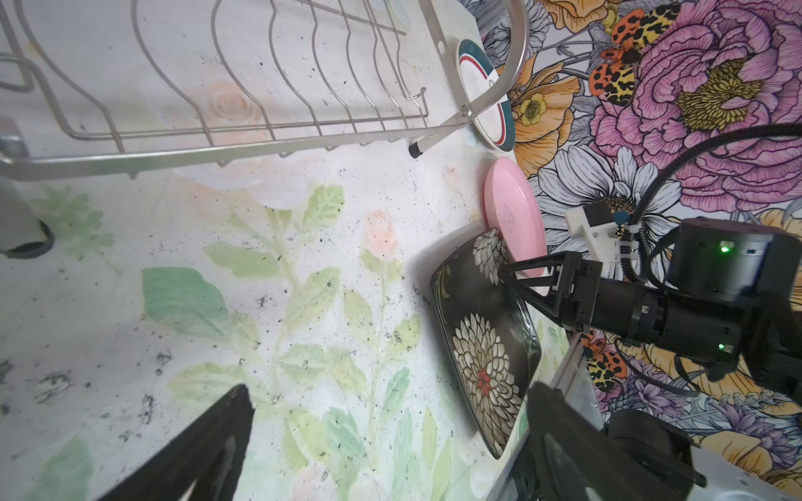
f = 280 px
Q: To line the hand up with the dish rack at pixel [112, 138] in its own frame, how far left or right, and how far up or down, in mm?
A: 150mm to the left / 67mm up.
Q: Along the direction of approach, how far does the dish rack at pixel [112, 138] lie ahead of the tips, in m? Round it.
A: 0.10m.
